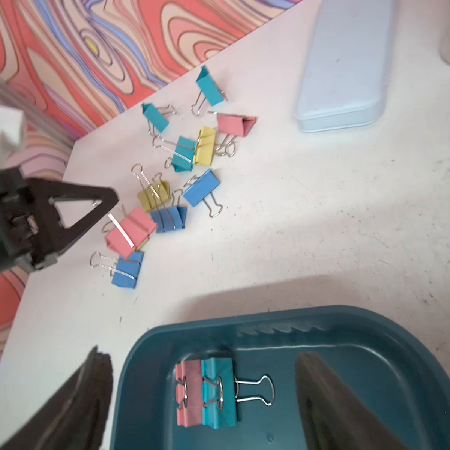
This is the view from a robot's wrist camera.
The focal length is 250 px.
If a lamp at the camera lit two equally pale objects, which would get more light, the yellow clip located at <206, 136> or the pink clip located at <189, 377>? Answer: the pink clip
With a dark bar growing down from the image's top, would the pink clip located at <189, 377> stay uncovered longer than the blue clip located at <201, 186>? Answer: yes
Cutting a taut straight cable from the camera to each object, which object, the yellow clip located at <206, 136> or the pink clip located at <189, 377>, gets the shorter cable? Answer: the pink clip
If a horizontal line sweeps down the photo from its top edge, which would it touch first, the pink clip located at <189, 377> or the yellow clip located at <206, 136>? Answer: the yellow clip
